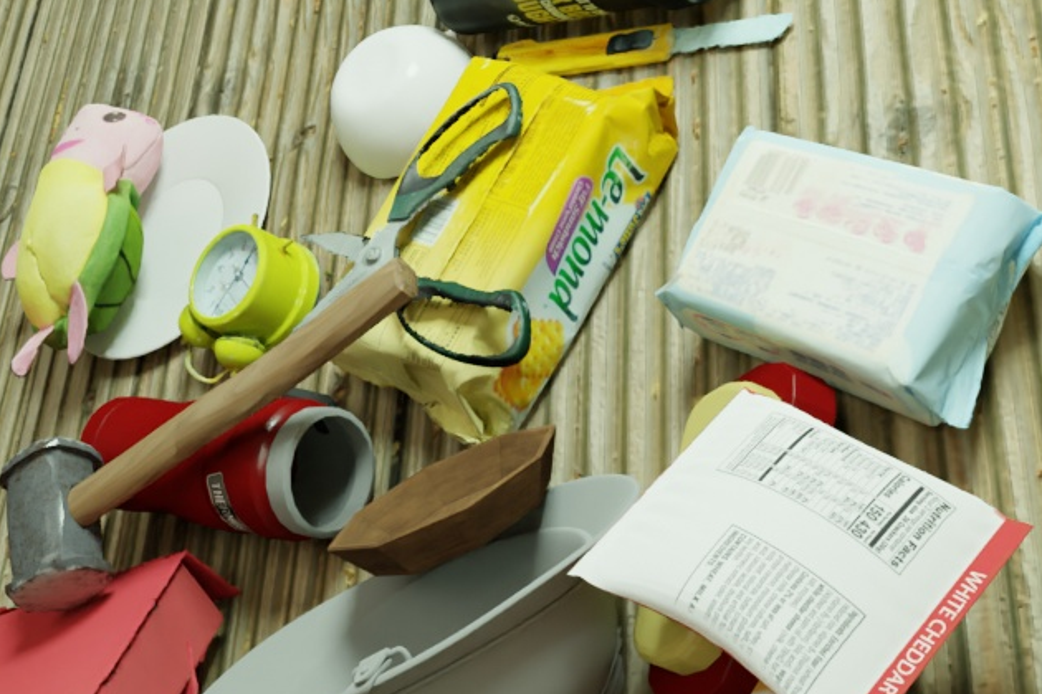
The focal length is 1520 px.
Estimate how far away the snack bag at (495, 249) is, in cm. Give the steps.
Edge pixels: (667, 77), (446, 433)
Actual size parallel to the image plane ≈ 25.5 cm
Apparent size = sqrt((667 - 446)^2 + (433 - 77)^2) = 419 px
Depth = focal length * actual size / apparent size = 1520 * 25.5 / 419 = 92.5 cm
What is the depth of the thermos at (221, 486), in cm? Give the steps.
Edge pixels: (80, 438), (371, 438)
Actual size parallel to the image plane ≈ 18.4 cm
Apparent size = 371 - 80 = 291 px
Depth = focal length * actual size / apparent size = 1520 * 18.4 / 291 = 96.1 cm
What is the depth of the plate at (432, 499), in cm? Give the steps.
Edge pixels: (328, 550), (553, 447)
Actual size parallel to the image plane ≈ 13.0 cm
Apparent size = sqrt((553 - 328)^2 + (550 - 447)^2) = 247 px
Depth = focal length * actual size / apparent size = 1520 * 13.0 / 247 = 80.0 cm
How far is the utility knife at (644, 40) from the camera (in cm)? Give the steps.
Edge pixels: (500, 59), (791, 27)
Actual size parallel to the image plane ≈ 18.7 cm
Apparent size = sqrt((791 - 500)^2 + (59 - 27)^2) = 293 px
Depth = focal length * actual size / apparent size = 1520 * 18.7 / 293 = 97.0 cm
